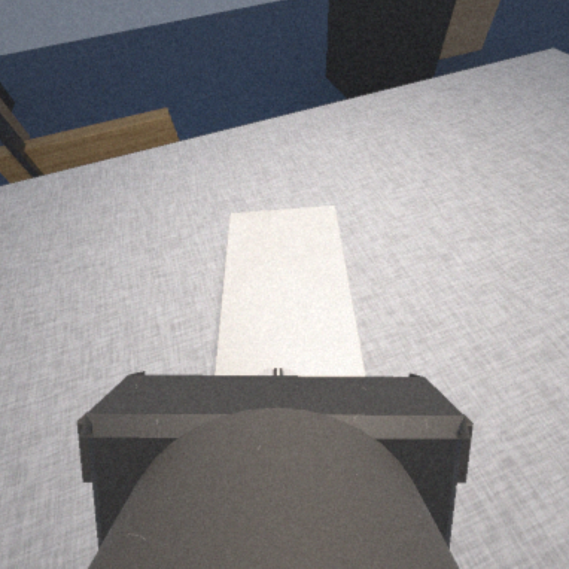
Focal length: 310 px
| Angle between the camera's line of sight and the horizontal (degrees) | 56 degrees |
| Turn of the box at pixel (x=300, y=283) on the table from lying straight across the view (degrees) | 88 degrees |
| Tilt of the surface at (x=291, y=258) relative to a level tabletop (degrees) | 0 degrees |
